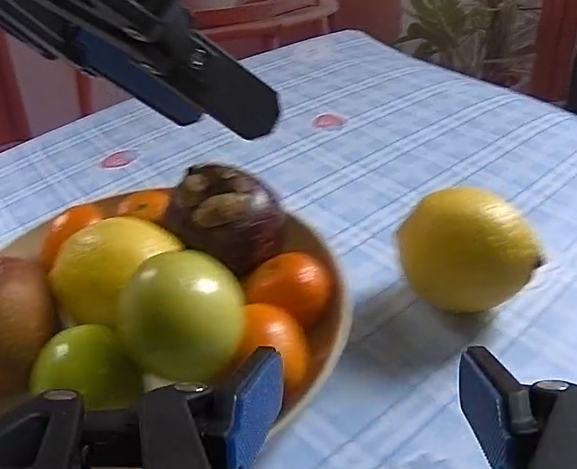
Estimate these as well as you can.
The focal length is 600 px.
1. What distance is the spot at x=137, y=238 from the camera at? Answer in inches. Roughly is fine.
10 in
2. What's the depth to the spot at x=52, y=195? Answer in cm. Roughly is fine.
39 cm
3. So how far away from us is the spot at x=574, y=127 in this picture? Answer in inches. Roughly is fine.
16 in
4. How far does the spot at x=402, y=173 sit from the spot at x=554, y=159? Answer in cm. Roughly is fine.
11 cm
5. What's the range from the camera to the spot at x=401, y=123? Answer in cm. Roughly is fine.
44 cm
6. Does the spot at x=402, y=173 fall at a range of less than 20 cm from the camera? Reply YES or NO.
NO
